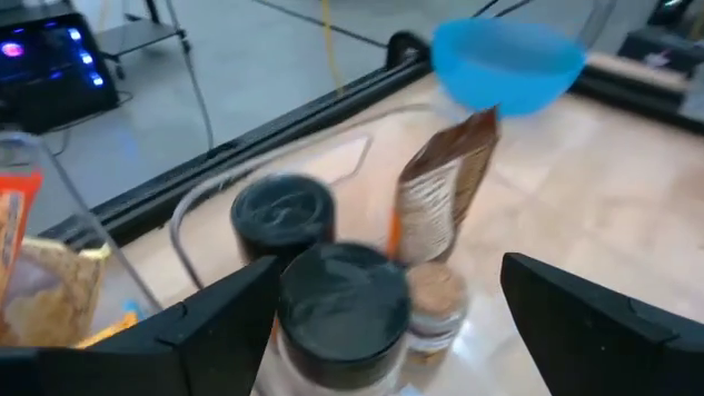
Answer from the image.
<question>I want to know how far the surface at (442, 221) is from the camera.
Options: 191mm | 50mm | 98mm</question>
<answer>191mm</answer>
<question>Not the pixel distance, the real one: how far is the surface at (442, 221) from the surface at (347, 33)?
Options: 2074mm | 1423mm | 3024mm</question>
<answer>3024mm</answer>
<question>I want the one farther from the camera, the surface at (336, 303) or the surface at (347, 33).
Options: the surface at (347, 33) | the surface at (336, 303)</question>
<answer>the surface at (347, 33)</answer>
